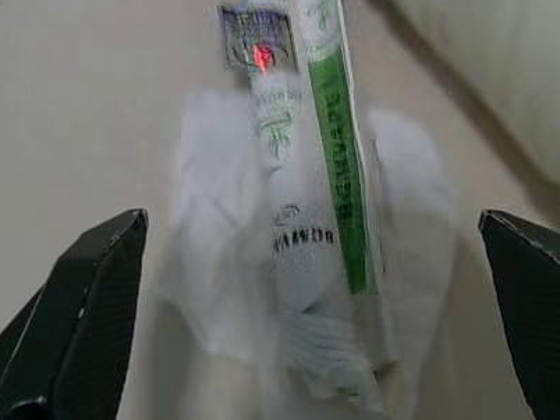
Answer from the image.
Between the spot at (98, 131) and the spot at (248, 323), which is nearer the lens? The spot at (248, 323).
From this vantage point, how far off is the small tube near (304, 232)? 145 mm.
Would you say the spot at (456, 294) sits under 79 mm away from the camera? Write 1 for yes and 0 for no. 0
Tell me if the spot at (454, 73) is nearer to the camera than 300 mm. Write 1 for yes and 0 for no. 1
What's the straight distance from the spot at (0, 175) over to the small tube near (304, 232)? 97 mm.
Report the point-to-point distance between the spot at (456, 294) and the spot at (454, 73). 67 mm.
